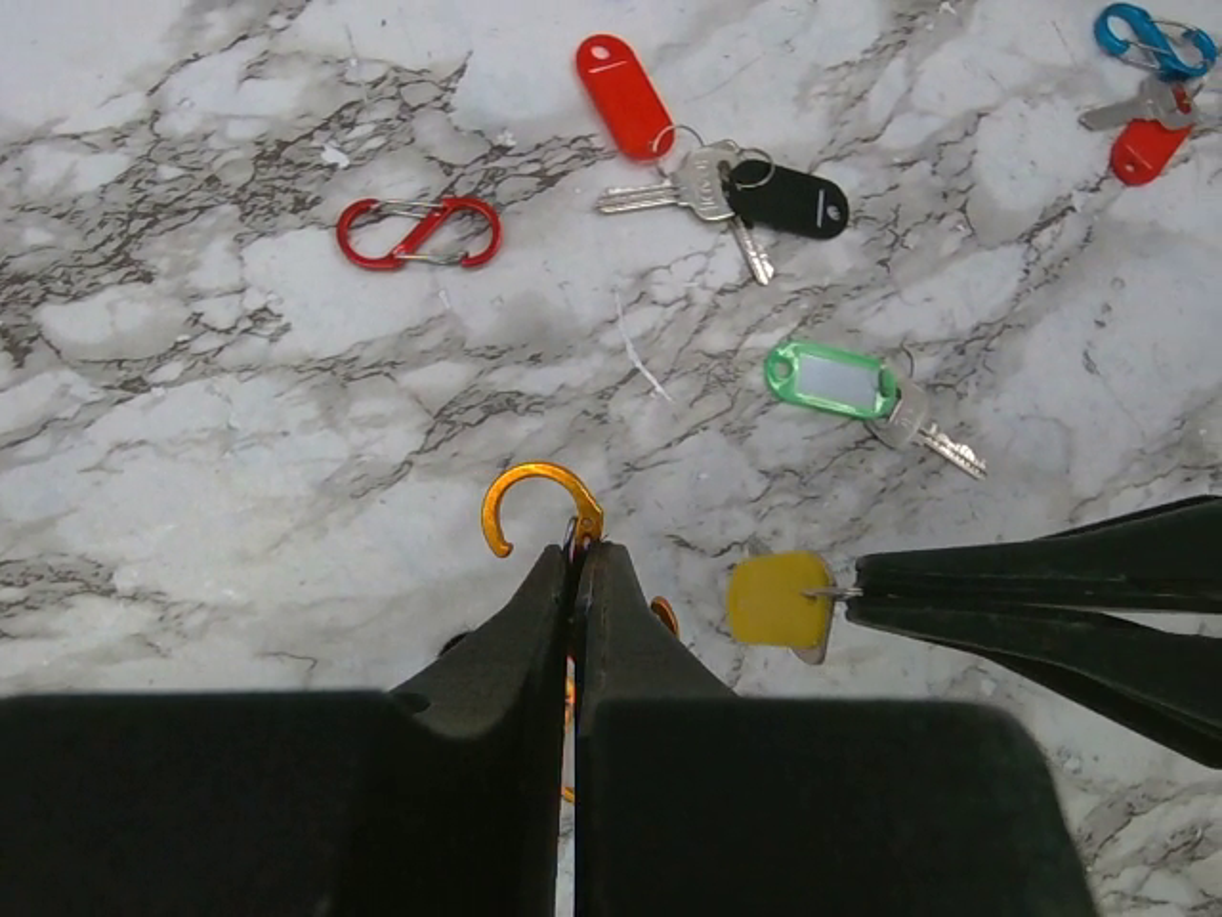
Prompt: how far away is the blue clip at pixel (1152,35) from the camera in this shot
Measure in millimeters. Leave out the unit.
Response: 306

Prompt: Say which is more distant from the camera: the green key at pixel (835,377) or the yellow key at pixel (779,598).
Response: green key

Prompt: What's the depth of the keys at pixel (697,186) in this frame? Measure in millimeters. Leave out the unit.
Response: 258

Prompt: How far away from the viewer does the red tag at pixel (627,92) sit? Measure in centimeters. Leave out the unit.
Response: 25.5

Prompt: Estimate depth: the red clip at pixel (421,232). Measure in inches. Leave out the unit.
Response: 9.3

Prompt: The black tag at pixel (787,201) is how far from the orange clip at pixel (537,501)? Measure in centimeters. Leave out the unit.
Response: 13.8

